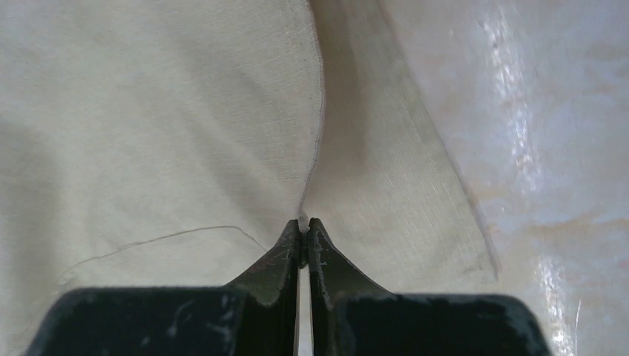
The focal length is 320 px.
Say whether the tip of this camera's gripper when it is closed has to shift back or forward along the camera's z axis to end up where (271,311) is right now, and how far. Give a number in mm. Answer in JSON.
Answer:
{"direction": "back", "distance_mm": 107}

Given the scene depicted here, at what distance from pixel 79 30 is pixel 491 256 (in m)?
0.26

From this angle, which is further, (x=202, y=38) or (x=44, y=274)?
(x=44, y=274)

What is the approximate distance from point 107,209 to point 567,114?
0.874 feet

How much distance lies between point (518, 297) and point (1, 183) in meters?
0.34

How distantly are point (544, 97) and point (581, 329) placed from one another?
14.5 centimetres

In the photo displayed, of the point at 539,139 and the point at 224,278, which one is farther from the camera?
the point at 224,278

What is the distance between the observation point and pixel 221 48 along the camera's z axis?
156mm

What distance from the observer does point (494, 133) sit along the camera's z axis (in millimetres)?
154

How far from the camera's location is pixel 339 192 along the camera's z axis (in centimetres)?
19.3

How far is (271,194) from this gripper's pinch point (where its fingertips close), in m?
0.04

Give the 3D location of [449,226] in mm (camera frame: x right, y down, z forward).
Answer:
(77, 27, 183)

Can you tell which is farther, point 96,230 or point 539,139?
point 96,230

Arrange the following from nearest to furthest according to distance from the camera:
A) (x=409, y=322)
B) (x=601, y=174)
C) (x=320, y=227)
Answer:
(x=409, y=322), (x=320, y=227), (x=601, y=174)

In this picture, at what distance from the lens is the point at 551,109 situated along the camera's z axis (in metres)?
0.14

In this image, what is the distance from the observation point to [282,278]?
0.265 ft

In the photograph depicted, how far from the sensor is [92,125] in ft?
0.63

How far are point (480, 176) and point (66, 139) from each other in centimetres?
24.5

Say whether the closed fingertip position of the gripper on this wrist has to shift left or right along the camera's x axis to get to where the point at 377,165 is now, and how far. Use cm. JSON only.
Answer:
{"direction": "right", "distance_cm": 3.9}

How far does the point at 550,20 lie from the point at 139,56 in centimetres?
19.2

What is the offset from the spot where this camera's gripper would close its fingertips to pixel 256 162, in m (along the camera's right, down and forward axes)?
(-0.028, -0.030, 0.027)

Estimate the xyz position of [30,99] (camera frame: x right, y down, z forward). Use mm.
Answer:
(-175, -49, 194)

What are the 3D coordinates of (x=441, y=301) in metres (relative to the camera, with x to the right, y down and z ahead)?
(0.013, 0.012, 0.033)

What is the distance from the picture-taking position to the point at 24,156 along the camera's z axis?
0.687 ft

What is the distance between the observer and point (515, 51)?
137 mm

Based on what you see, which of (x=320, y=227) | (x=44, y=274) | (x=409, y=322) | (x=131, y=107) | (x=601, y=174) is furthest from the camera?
(x=44, y=274)

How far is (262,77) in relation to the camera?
6.26 inches
